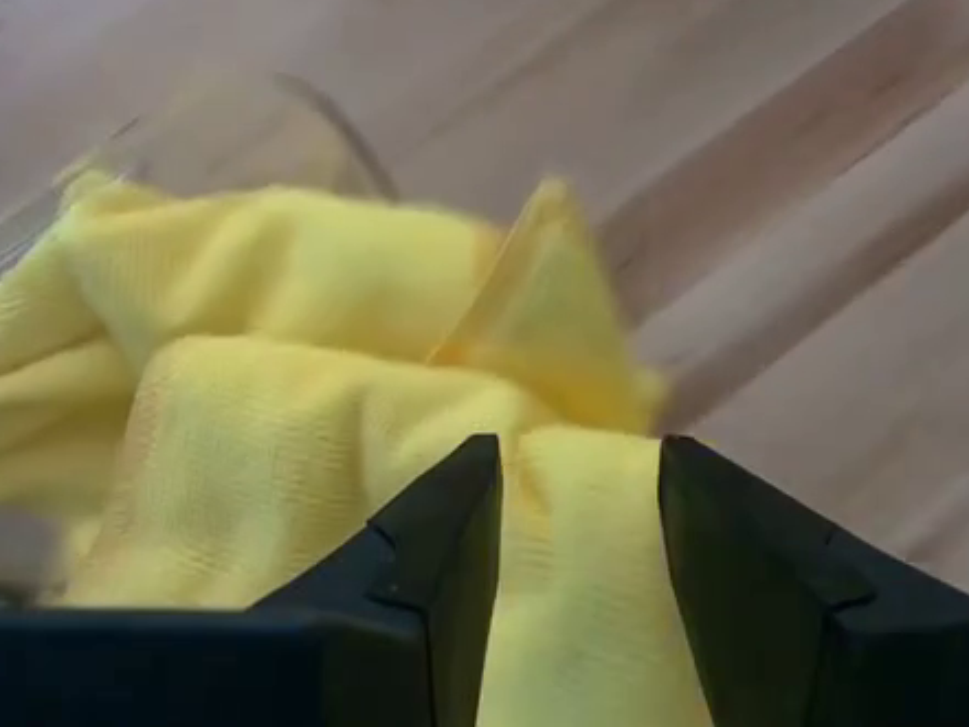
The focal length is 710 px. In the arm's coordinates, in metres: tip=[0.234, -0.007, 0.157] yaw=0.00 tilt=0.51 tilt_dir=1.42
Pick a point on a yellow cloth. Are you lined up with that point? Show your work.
Yellow cloth: pixel (315, 319)
Going straight down, the gripper lands at: (515, 467)
Error right in the image ≈ -0.060 m
Error up in the image ≈ 0.039 m
Image right, in the arm's axes = (cos(yaw), sin(yaw)) = (cos(0.00), sin(0.00)) = (1.000, 0.000)
Image up, in the arm's axes = (-sin(yaw), cos(yaw)) = (0.000, 1.000)
Move = error right · image right + error up · image up = -0.060 · (1.000, 0.000) + 0.039 · (0.000, 1.000) = (-0.060, 0.039) m
Goal = tip + move = (0.234, -0.007) + (-0.060, 0.039) = (0.174, 0.032) m
Length of the move = √((-0.060)² + 0.039²) = 0.072 m
Lined up (within 0.02 m)? 0.072 ≥ 0.02, so no
